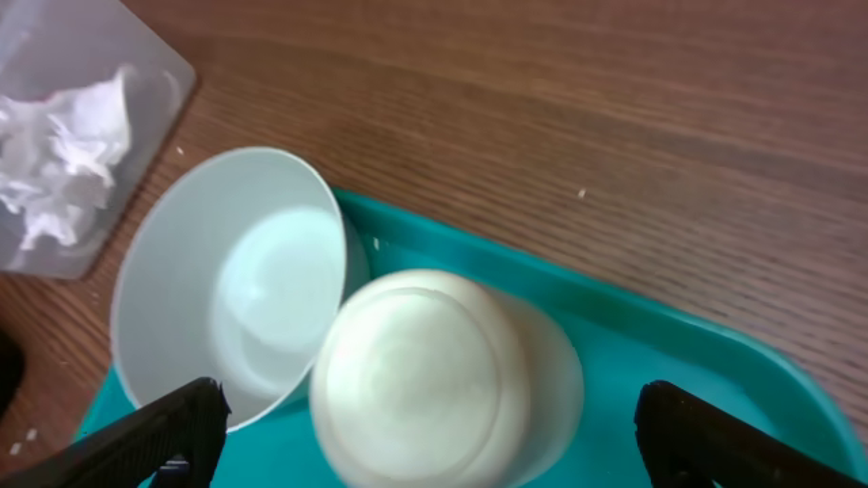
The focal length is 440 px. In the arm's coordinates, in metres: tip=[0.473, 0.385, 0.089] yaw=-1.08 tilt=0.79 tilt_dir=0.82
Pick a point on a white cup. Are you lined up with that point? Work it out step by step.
White cup: pixel (448, 385)
Spot straight below the gripper: (435, 402)
Gap right in the image ≈ 0.003 m
Gap up in the image ≈ 0.004 m
Image right, in the arm's axes = (cos(yaw), sin(yaw)) = (cos(-1.08), sin(-1.08)) = (0.471, -0.882)
Image up, in the arm's axes = (-sin(yaw), cos(yaw)) = (0.882, 0.471)
Move = gap right · image right + gap up · image up = 0.003 · (0.471, -0.882) + 0.004 · (0.882, 0.471) = (0.005, -0.001) m
Target = tip + move = (0.473, 0.385) + (0.005, -0.001) = (0.478, 0.384) m
Distance to move = √(0.005² + (-0.001)²) = 0.005 m
Lined up (within 0.02 m)? 0.005 < 0.02, so yes
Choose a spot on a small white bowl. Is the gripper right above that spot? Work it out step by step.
Small white bowl: pixel (236, 279)
Spot straight below the gripper: (435, 402)
Gap right in the image ≈ -0.136 m
Gap up in the image ≈ 0.056 m
Image right, in the arm's axes = (cos(yaw), sin(yaw)) = (cos(-1.08), sin(-1.08)) = (0.471, -0.882)
Image up, in the arm's axes = (-sin(yaw), cos(yaw)) = (0.882, 0.471)
Move = gap right · image right + gap up · image up = -0.136 · (0.471, -0.882) + 0.056 · (0.882, 0.471) = (-0.015, 0.146) m
Target = tip + move = (0.473, 0.385) + (-0.015, 0.146) = (0.458, 0.531) m
Distance to move = √((-0.015)² + 0.146²) = 0.147 m
Lined up (within 0.02 m)? 0.147 ≥ 0.02, so no
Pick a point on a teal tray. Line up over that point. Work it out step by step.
Teal tray: pixel (643, 343)
Spot straight below the gripper: (435, 402)
Gap right in the image ≈ 0.055 m
Gap up in the image ≈ 0.018 m
Image right, in the arm's axes = (cos(yaw), sin(yaw)) = (cos(-1.08), sin(-1.08)) = (0.471, -0.882)
Image up, in the arm's axes = (-sin(yaw), cos(yaw)) = (0.882, 0.471)
Move = gap right · image right + gap up · image up = 0.055 · (0.471, -0.882) + 0.018 · (0.882, 0.471) = (0.042, -0.040) m
Target = tip + move = (0.473, 0.385) + (0.042, -0.040) = (0.515, 0.345) m
Distance to move = √(0.042² + (-0.040)²) = 0.058 m
Lined up already (within 0.02 m)? 0.058 ≥ 0.02, so no
